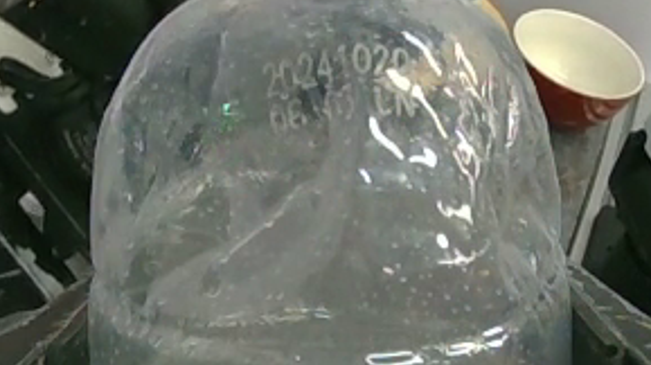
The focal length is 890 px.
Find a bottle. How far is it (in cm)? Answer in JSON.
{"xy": [330, 305], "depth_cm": 8.5}
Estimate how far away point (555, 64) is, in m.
0.765
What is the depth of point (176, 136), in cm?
9.4
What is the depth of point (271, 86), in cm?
9.0
